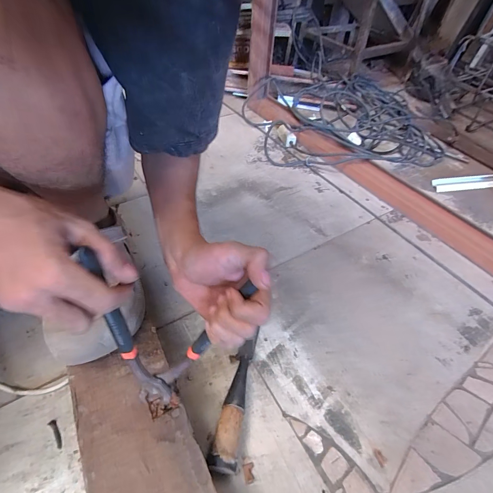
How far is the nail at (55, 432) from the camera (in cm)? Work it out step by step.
Endpoints: (50, 420), (61, 448)
Physical span ≈ 4.1 cm
Span in pixels = √((61 - 50)² + (448 - 420)²) = 30 px
Focal length ≈ 300 px
Depth = focal length · physical span / span in pixels = 300 · 4.1 / 30 = 41.0 cm
